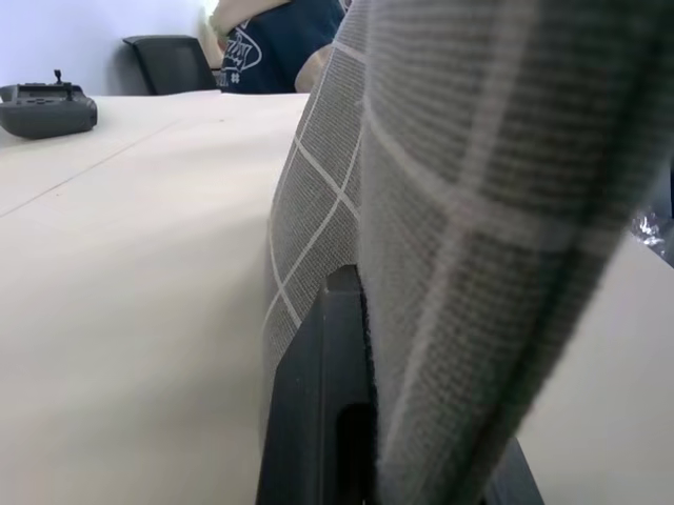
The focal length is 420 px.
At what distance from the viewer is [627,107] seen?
0.136 ft

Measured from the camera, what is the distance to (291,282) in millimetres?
117

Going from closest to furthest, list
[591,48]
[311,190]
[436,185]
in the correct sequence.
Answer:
[591,48] < [436,185] < [311,190]

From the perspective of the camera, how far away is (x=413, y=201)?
2.73 inches

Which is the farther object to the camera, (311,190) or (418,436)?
(311,190)

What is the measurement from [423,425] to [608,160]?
4.2 cm

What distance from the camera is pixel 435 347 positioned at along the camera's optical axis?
59 mm

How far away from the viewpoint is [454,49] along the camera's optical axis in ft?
0.20

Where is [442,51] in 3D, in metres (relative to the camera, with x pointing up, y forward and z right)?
(0.031, 0.063, 0.016)

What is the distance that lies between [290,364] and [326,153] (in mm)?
65

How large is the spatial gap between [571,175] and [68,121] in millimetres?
528

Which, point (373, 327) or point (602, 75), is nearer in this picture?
point (602, 75)

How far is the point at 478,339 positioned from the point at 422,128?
0.115ft

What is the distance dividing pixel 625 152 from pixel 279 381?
0.06m

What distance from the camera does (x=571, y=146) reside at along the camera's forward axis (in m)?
0.04

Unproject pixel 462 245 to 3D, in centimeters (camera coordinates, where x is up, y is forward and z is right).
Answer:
(0.1, 5.7, 1.7)

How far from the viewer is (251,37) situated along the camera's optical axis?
945mm

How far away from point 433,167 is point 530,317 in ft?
0.09

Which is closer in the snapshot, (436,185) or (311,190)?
(436,185)

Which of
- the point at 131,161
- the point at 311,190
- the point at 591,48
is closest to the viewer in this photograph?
the point at 591,48

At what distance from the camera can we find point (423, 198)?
6.7 cm

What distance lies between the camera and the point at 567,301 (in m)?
0.05

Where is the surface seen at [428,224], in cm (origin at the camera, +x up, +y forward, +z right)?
(0.5, 6.5, 1.4)
